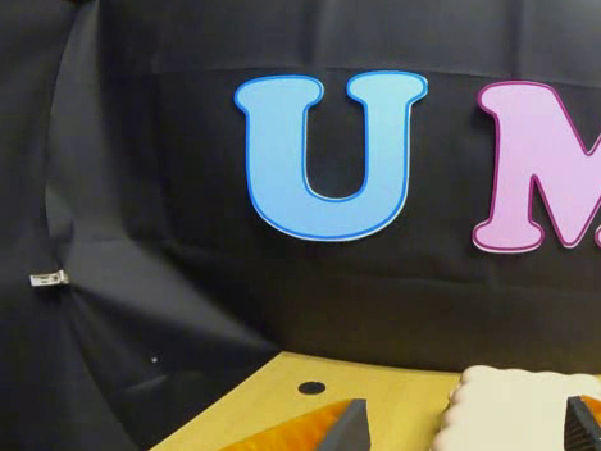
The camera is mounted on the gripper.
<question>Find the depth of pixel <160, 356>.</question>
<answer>~87.7cm.</answer>
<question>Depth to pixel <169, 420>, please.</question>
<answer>~77.5cm.</answer>
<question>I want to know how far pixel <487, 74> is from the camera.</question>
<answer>~57.7cm.</answer>
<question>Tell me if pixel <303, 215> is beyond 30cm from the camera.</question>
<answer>Yes.</answer>
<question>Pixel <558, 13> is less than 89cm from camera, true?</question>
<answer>Yes.</answer>
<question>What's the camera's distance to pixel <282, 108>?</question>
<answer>~68.8cm.</answer>
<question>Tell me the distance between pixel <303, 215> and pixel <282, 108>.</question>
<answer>~21.1cm.</answer>
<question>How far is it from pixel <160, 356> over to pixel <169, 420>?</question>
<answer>~16.6cm.</answer>
